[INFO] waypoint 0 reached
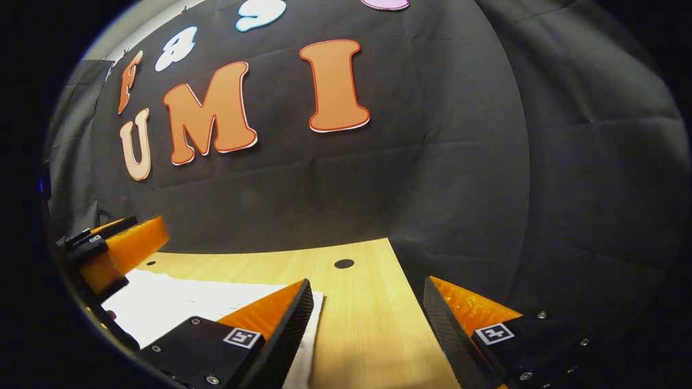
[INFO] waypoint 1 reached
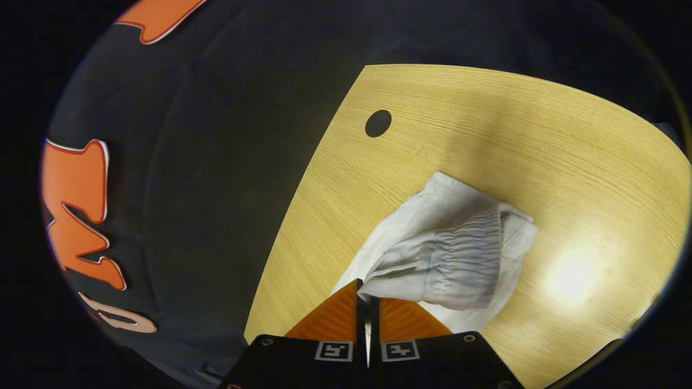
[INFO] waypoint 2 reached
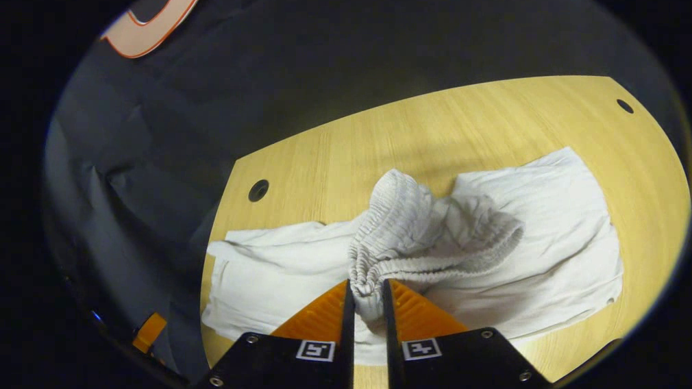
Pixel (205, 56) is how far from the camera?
approximately 26.2 centimeters
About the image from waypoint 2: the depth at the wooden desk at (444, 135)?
approximately 33.7 centimeters
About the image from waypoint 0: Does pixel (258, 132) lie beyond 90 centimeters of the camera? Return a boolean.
false
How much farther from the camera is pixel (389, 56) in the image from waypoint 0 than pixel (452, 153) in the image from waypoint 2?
15.8 centimeters
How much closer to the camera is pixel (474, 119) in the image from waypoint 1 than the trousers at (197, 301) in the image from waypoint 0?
15.5 centimeters
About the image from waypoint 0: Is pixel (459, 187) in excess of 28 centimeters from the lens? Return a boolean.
true
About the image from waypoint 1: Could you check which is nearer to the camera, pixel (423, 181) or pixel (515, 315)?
pixel (515, 315)
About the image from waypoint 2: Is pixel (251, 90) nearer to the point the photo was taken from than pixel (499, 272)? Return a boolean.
false
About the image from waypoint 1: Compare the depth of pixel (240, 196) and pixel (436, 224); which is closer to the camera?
pixel (436, 224)
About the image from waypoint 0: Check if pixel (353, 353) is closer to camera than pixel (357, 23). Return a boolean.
true
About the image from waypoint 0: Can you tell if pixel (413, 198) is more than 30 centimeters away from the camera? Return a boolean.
true
